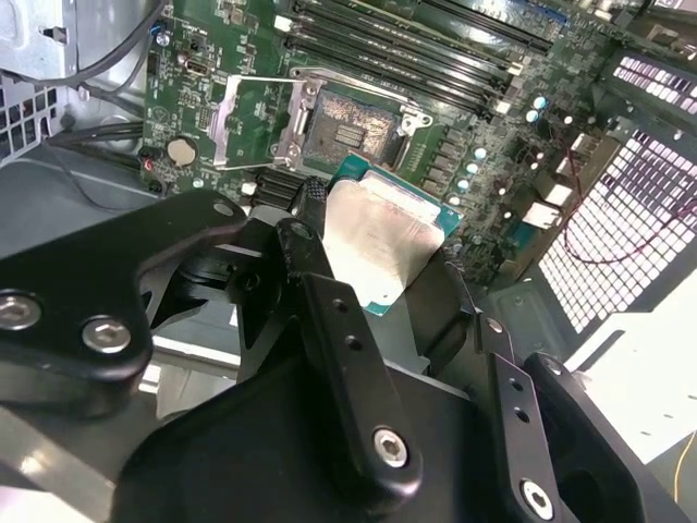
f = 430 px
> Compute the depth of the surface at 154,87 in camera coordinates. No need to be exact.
0.29 meters
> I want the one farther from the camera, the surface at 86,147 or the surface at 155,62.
The surface at 86,147
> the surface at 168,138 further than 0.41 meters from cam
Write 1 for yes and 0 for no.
0
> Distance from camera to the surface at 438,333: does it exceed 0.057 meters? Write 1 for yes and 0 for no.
1
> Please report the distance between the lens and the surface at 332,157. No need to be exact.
0.32 meters
